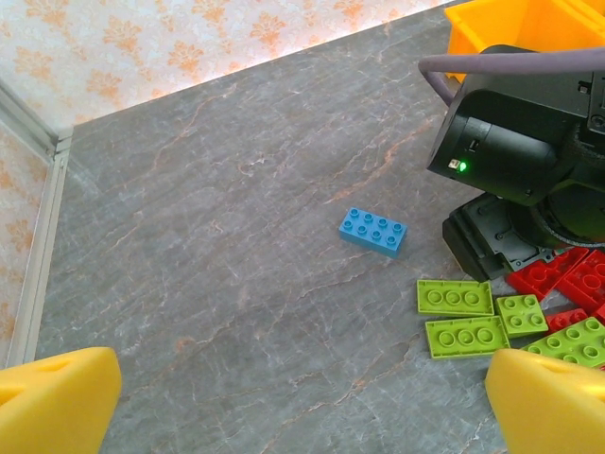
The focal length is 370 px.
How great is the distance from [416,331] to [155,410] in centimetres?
25.6

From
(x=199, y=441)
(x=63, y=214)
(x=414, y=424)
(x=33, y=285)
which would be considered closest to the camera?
(x=414, y=424)

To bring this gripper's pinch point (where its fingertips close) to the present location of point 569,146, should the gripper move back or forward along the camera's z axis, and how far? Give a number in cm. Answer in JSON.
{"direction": "forward", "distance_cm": 7.3}

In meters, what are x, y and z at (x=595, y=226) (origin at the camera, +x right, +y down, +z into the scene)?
(0.158, -0.001, 0.195)

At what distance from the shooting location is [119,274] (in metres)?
0.443

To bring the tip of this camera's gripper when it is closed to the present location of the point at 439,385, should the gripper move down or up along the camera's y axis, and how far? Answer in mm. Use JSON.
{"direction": "down", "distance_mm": 99}

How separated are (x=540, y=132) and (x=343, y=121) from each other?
35.1 cm

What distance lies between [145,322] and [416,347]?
28.1cm

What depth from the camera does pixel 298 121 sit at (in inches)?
20.58

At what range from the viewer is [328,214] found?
0.429 meters

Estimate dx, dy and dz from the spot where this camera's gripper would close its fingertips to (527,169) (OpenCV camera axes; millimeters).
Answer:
(112, -63, 89)

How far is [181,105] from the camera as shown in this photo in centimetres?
60.0

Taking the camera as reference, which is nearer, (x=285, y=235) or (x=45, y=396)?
(x=45, y=396)

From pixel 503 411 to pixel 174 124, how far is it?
22.89 inches

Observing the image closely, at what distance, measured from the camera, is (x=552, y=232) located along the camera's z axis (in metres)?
0.231

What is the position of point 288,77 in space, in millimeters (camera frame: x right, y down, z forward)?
(-14, -236, 581)

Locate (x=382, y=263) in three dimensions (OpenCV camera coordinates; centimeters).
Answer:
(8.7, 3.7, 38.3)

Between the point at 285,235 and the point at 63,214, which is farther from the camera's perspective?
the point at 63,214

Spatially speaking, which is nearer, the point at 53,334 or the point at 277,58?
the point at 53,334

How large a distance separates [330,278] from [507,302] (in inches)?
6.38

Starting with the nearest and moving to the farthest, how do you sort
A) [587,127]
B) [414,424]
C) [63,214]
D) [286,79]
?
[587,127]
[414,424]
[63,214]
[286,79]

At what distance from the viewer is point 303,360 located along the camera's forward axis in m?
0.347

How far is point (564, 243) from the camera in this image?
0.235m

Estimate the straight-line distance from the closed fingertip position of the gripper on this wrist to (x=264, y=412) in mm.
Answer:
271

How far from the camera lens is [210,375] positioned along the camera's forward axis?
0.357 meters

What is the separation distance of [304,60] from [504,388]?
59.7 centimetres

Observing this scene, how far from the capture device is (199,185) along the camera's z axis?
0.494 m
